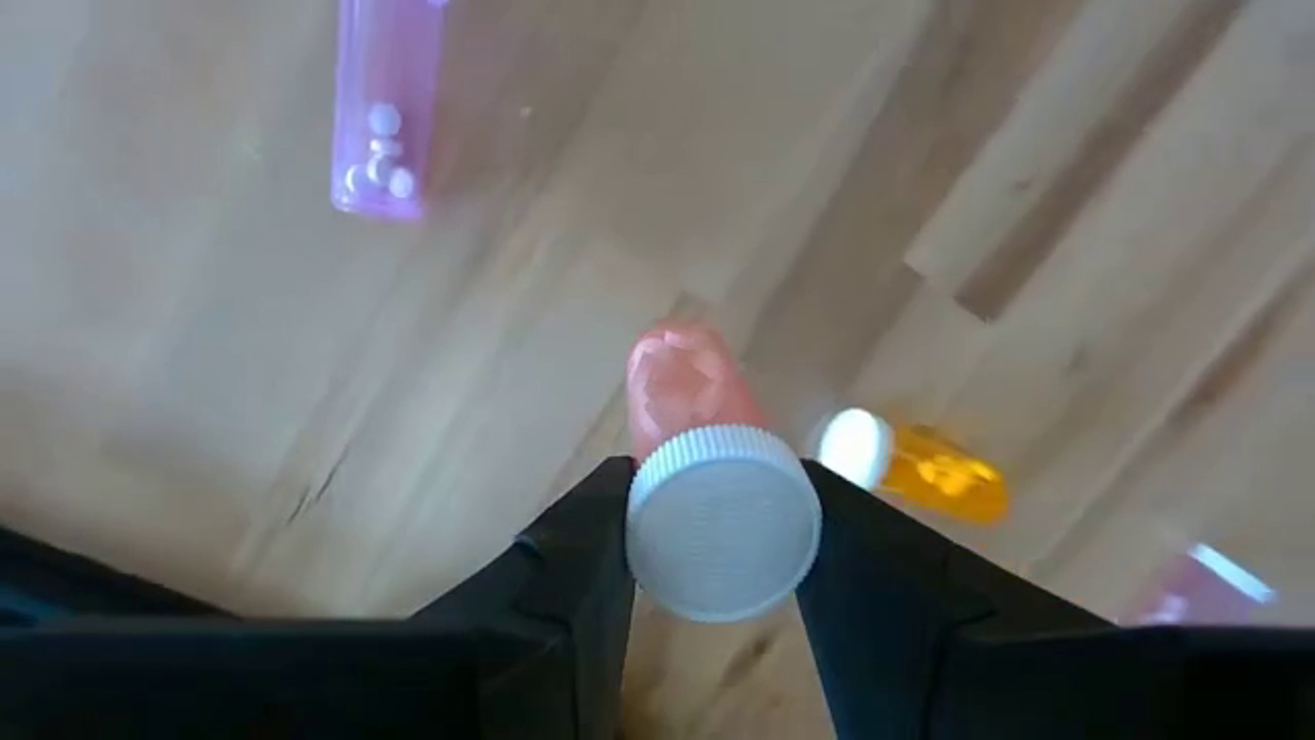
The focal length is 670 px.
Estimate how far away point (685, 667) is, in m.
0.266
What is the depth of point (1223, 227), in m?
0.237
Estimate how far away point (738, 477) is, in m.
0.082
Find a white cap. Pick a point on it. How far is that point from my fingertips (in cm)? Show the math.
Where the fingertips would meet: at (723, 492), depth: about 11.0 cm
White cap: at (724, 514), depth: about 8.3 cm
Ahead = object depth - fingertip depth = 8.3 - 11.0 = -2.7 cm
Right of the fingertips: about -0.2 cm
Down from the fingertips: about -0.2 cm
Distance = sqrt(ahead^2 + right^2 + down^2) = sqrt((-2.7)^2 + (-0.2)^2 + (-0.2)^2) = 2.7 cm
